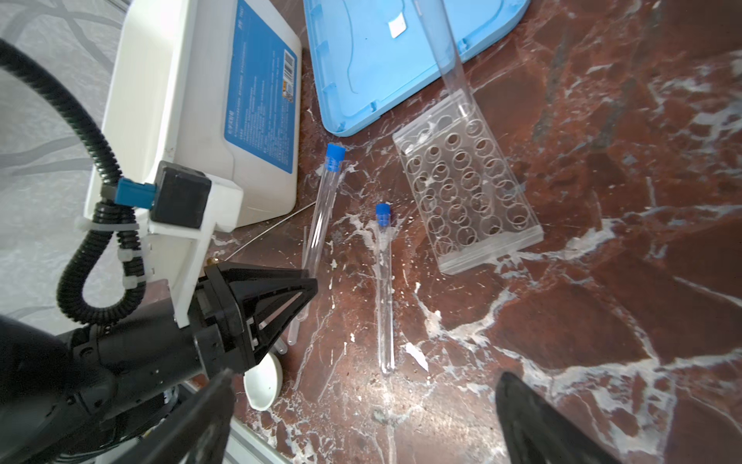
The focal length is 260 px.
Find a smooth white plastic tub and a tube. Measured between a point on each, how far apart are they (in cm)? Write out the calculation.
Smooth white plastic tub: pixel (166, 108), depth ~ 22.6 cm
Tube: pixel (385, 297), depth ~ 27.2 cm
Gap in the image plane ~ 25.2 cm
Depth gap = 27.2 - 22.6 = 4.6 cm
Straight-line distance = sqrt(gap in the image plane**2 + depth gap**2) = sqrt(25.2**2 + 4.6**2) = 25.6 cm
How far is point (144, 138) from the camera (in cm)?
39.3
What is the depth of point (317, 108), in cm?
38.4
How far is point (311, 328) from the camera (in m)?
0.32
